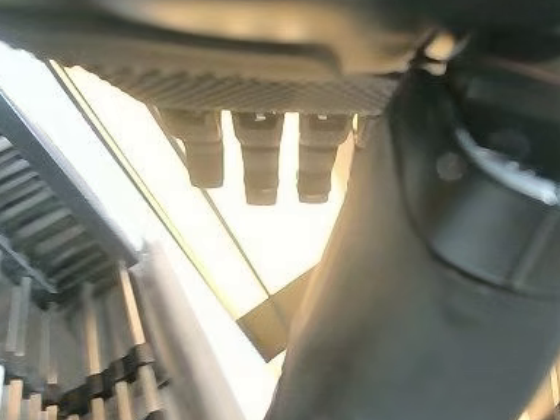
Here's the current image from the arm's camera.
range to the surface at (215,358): 26.8 centimeters.
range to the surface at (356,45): 6.1 centimeters.
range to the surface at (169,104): 8.6 centimeters.
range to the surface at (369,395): 6.6 centimeters.
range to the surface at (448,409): 6.4 centimeters.
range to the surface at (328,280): 6.8 centimeters.
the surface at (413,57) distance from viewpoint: 6.2 centimeters.
